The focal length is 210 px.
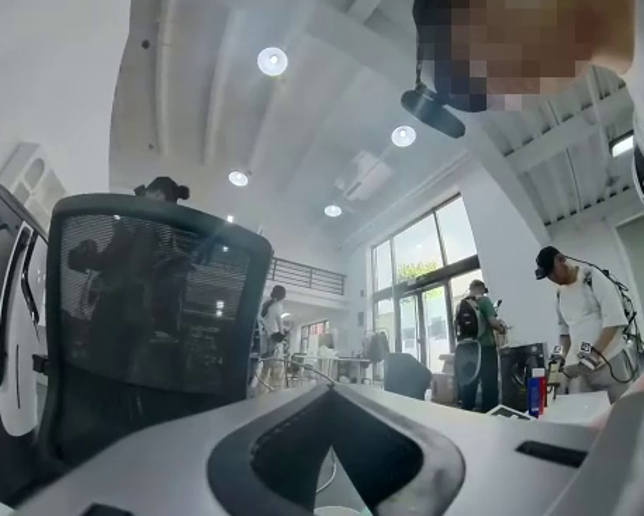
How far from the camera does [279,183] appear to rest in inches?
237.94

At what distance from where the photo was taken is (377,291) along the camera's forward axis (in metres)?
6.04

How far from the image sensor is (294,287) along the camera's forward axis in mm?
6342

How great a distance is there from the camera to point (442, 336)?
12.654 feet

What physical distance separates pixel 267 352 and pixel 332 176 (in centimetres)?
478.6

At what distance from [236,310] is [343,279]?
6931 millimetres

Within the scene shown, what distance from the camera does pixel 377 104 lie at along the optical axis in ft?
12.27

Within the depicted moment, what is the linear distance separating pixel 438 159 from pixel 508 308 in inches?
139.68

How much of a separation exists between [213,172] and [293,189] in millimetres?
2486

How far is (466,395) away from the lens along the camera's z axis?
5.494 ft

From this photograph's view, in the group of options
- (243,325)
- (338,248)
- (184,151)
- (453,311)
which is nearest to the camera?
(243,325)

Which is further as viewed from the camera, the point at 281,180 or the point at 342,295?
the point at 342,295

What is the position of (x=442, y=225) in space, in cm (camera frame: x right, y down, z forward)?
(287.0, -82.4, 461.9)

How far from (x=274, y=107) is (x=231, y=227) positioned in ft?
16.75

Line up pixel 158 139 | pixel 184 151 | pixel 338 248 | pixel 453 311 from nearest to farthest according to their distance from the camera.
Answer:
pixel 453 311 → pixel 158 139 → pixel 184 151 → pixel 338 248

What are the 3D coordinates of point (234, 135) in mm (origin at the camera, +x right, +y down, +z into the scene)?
(-2308, -3241, 5013)

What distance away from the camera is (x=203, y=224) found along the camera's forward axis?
336 mm

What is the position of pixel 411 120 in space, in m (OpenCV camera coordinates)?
(1.793, -2.893, 3.783)

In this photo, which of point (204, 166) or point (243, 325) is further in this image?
point (204, 166)

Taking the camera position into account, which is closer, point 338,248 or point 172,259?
point 172,259

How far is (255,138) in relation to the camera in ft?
16.67

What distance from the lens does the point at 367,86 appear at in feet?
11.38

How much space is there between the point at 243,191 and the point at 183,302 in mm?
6494
